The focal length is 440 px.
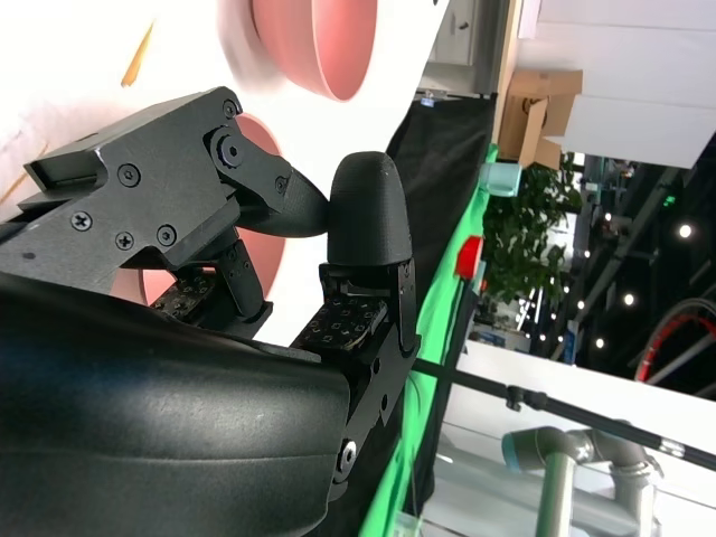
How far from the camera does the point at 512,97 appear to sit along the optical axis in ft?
6.426

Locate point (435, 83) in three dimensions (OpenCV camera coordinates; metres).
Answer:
(0.335, -0.836, 1.960)

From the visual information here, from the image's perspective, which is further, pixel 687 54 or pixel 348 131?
pixel 687 54

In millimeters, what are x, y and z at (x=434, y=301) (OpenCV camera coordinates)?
(150, 62, 897)

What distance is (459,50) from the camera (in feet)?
6.003

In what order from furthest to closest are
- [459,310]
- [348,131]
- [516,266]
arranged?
[516,266]
[459,310]
[348,131]

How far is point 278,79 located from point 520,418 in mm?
2064

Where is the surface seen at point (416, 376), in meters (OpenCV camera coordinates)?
(0.107, 0.202, 0.846)

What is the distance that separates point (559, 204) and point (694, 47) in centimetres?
228.6

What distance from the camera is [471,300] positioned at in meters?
1.514

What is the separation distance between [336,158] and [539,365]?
193.6cm

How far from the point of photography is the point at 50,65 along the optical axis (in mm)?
171

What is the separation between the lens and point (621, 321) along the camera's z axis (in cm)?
492.0

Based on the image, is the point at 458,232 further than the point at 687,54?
No

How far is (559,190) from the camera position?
401.1 cm

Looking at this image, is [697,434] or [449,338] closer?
[449,338]

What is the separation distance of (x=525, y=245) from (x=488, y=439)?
7.473ft

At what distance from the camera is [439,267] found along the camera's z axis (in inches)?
36.22

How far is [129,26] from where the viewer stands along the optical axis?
0.661ft

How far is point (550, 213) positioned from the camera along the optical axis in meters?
3.992

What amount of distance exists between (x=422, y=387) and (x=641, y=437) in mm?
384

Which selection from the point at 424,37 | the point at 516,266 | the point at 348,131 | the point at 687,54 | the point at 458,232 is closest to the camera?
the point at 348,131

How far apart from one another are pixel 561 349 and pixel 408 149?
16.160 ft
